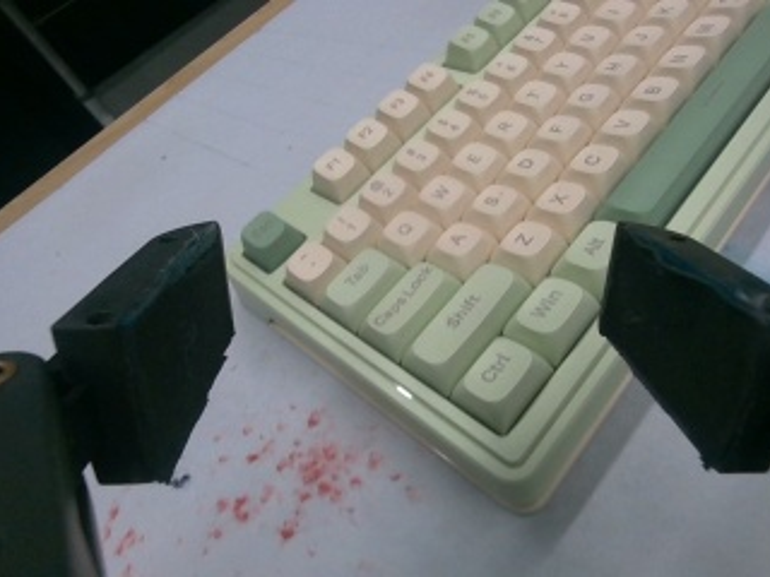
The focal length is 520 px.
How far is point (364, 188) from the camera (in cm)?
18.9
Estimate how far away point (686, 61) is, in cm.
17.9
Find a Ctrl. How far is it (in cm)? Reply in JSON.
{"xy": [501, 383], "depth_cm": 13.2}
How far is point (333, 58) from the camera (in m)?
0.348
